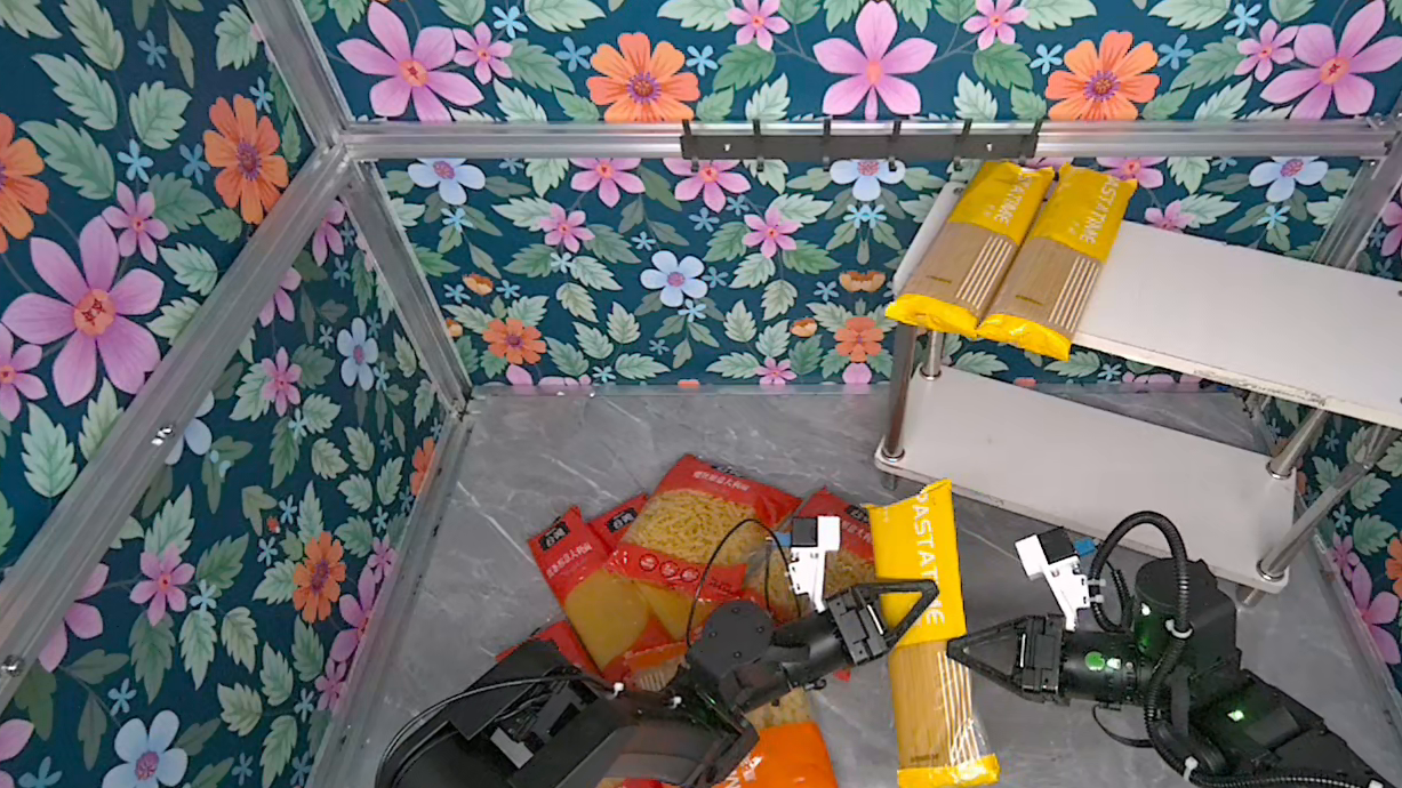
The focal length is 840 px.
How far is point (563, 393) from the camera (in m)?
1.258
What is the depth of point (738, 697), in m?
0.694
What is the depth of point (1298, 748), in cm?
56.6
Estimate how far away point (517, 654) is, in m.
0.530
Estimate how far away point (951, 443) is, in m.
1.077
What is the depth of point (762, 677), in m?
0.699
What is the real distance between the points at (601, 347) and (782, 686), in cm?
66.6
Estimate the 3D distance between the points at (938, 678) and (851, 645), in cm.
8.5
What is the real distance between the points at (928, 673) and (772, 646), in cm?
15.6
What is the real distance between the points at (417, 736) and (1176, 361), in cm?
69.5
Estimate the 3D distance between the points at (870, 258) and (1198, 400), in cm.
53.5
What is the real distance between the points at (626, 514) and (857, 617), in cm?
43.9
